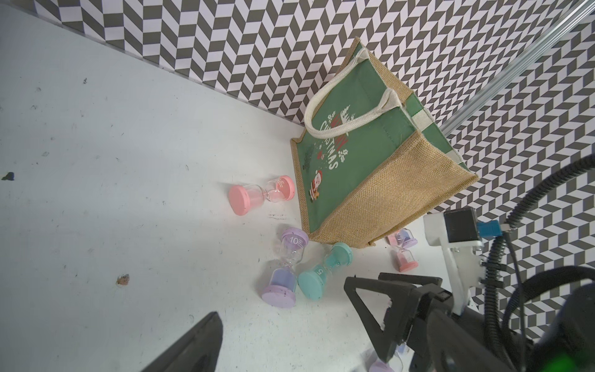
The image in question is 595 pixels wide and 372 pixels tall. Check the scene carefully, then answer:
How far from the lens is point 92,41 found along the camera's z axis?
336 millimetres

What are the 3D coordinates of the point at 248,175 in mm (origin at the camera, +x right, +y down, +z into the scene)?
(-105, -28, 369)

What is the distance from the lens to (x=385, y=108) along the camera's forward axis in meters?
0.264

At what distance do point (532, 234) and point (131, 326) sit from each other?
0.875 m

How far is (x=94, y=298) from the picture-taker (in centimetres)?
19.5

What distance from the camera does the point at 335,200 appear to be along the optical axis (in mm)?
329

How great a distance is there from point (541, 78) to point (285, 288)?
34.22 inches

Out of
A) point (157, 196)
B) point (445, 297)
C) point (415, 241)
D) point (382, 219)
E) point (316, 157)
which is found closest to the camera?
point (445, 297)

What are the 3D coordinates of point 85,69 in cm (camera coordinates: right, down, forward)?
(-33.3, -17.3, 31.0)

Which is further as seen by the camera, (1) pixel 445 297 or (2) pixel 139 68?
(2) pixel 139 68

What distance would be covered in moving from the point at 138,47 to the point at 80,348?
0.439 metres

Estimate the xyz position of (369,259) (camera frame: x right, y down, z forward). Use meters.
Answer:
(0.130, 0.131, 0.438)

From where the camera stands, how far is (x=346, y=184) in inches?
12.31

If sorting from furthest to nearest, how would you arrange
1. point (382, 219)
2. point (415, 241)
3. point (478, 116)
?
1. point (478, 116)
2. point (415, 241)
3. point (382, 219)

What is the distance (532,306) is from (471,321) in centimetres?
62.2

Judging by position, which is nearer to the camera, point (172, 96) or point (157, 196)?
point (157, 196)

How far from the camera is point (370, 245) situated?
45.7 cm

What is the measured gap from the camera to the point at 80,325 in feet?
0.599

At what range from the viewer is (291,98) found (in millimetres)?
523

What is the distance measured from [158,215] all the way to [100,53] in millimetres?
289

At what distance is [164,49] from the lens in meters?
0.388

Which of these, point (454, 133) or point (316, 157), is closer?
point (316, 157)

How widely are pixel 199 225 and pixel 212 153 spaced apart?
0.126 m
